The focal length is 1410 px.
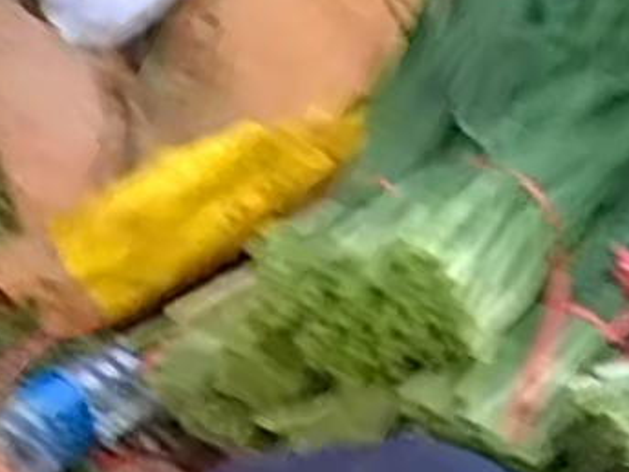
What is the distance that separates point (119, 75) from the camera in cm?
140.5

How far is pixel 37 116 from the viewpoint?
4.106ft

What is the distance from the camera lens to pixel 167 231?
110.8 centimetres

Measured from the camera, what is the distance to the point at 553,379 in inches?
28.73

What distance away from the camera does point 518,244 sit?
76.2cm

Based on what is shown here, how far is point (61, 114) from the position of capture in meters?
1.25

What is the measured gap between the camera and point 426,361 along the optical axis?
0.79 m

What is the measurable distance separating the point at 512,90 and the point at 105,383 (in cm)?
39.7

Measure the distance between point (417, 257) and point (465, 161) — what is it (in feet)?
0.41

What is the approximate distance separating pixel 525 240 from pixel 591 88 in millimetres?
161

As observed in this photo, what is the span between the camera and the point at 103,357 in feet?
3.58

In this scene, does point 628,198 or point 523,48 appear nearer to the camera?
point 628,198

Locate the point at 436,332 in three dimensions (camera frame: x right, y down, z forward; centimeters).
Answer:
(6.5, 5.1, 76.2)

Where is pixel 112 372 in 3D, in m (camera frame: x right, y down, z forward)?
(-0.157, 0.106, 1.086)

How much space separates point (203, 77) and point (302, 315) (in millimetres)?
642

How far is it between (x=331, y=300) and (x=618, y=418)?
17.8 centimetres

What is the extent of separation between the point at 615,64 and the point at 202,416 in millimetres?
346

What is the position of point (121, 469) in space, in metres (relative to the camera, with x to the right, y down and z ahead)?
(-0.144, 0.174, 1.046)

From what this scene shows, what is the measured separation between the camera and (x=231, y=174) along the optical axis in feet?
3.54
